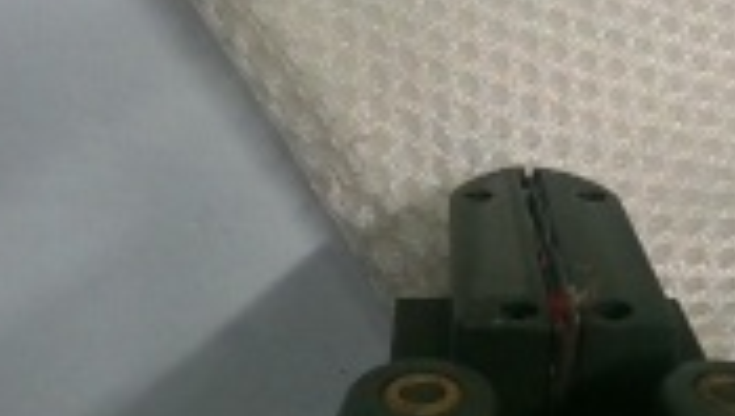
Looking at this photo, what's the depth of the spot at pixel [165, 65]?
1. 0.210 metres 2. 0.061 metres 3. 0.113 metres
3. 0.113 metres
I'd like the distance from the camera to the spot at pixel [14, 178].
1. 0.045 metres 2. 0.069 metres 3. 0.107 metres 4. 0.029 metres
3. 0.107 metres
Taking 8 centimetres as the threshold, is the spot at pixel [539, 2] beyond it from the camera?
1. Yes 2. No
1. Yes
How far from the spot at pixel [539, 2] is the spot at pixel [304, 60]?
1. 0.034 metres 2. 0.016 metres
1. 0.034 metres
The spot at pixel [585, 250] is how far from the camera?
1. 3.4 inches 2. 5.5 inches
1. 3.4 inches
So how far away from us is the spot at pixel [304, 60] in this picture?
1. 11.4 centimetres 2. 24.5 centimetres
1. 11.4 centimetres
